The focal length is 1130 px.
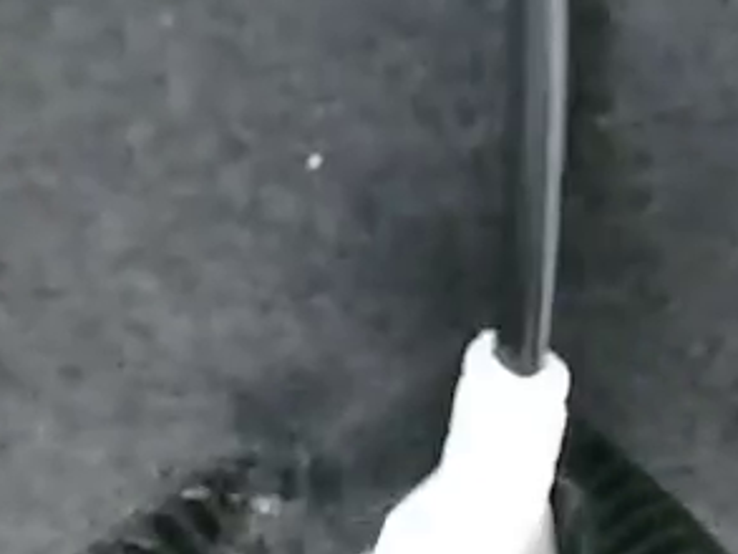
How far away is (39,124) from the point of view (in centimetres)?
9.5

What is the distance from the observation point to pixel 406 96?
0.092 metres

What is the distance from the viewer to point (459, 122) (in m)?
0.093

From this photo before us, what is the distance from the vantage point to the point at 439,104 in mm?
92

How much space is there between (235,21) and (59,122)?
0.059ft

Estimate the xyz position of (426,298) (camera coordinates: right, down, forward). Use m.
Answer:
(0.005, 0.002, 0.106)

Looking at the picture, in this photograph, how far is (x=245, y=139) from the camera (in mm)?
95

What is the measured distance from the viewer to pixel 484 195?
0.098 metres

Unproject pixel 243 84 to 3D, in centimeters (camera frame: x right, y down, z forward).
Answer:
(-1.0, -1.5, 9.2)

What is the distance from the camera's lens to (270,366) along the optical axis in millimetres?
113

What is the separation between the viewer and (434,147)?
9.5 cm

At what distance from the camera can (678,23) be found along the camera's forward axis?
0.085 m

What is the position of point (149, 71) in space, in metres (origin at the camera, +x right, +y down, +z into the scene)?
(-0.017, -0.016, 0.091)
